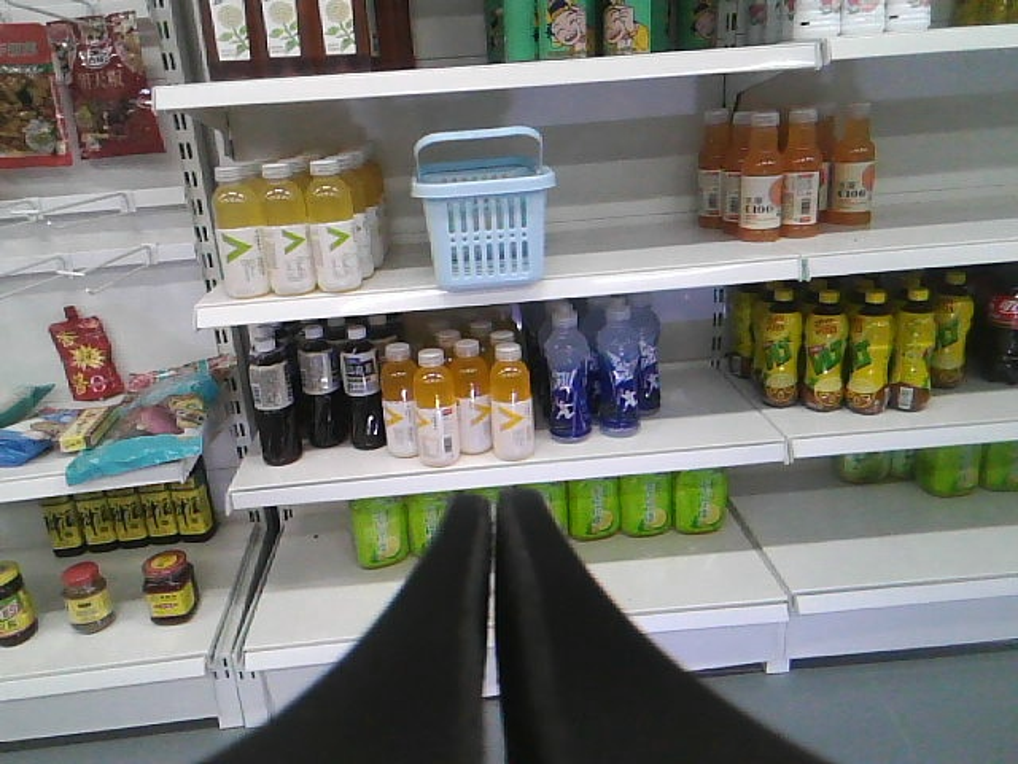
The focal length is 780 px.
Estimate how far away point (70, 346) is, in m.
1.447
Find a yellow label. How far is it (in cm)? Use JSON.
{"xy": [93, 608], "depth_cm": 128.8}
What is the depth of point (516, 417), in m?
1.214
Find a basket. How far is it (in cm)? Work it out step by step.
Position in the image: (482, 202)
Edges: (425, 213), (544, 204)
Span in the image = √((544 - 425)² + (213 - 204)²) = 119 px
Real span ≈ 16.2 cm
Depth = focal length · real span / span in the image = 780 · 16.2 / 119 = 106.2 cm
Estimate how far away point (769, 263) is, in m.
1.149
